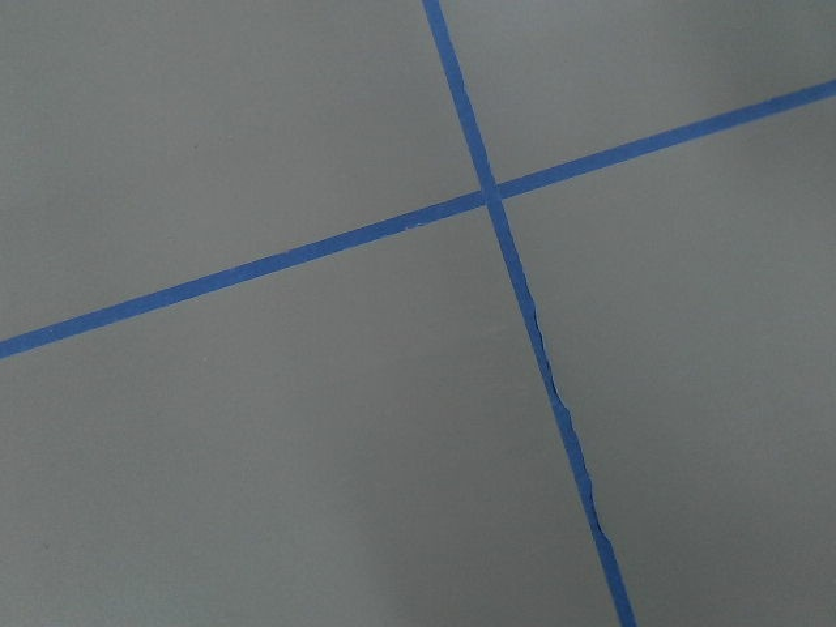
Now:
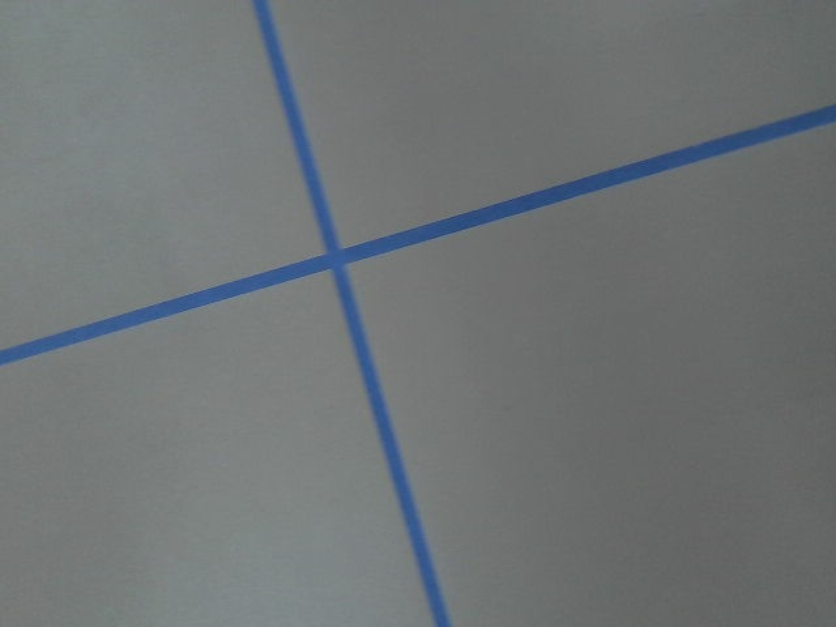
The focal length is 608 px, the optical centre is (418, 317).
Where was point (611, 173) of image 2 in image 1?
[149, 297]
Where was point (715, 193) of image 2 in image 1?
[252, 316]
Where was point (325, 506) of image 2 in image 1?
out of view
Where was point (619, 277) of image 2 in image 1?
[163, 402]
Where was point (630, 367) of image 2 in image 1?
[179, 492]
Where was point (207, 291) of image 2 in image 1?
out of view
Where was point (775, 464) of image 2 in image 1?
[324, 576]
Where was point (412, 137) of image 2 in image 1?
out of view
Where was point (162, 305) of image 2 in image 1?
out of view
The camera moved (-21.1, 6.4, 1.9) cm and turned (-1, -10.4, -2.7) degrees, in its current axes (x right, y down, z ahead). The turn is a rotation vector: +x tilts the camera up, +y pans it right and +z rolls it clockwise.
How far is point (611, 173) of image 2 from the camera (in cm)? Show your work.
Match in image 1: (149, 297)
Lens distortion: small
With the camera's turn undone = (149, 297) rotated by (1, 10.4, 2.7) degrees = (274, 278)
Disparity in x = 274 - 611 = -337 px
Pixels from centre = 274 - 418 = -144 px
Depth = (focal length × move right - pixels from centre × move ahead) / disparity = (608 × (-21.1) - (-144) × 1.9) / (-337) = (-12828.8 - (-273.6)) / (-337) = -12555.2 / (-337) = 37.3 cm
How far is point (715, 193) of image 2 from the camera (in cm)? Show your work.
Match in image 1: (252, 316)
Lens distortion: small
With the camera's turn undone = (252, 316) rotated by (1, 10.4, 2.7) degrees = (367, 301)
Disparity in x = 367 - 715 = -348 px
Pixels from centre = 367 - 418 = -51 px
Depth = (focal length × move right - pixels from centre × move ahead) / disparity = (608 × (-21.1) - (-51) × 1.9) / (-348) = (-12828.8 - (-96.9)) / (-348) = -12731.9 / (-348) = 36.6 cm
